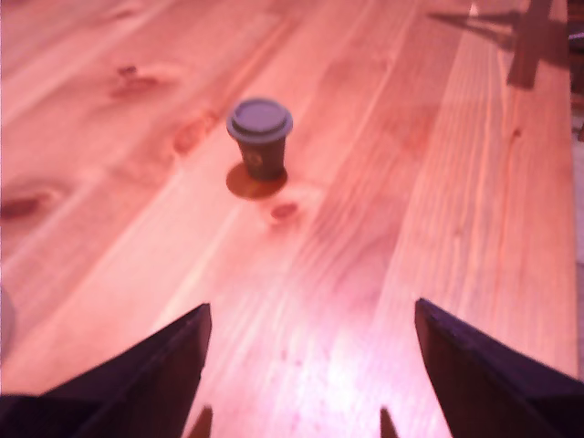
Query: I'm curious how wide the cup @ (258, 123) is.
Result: 31 millimetres
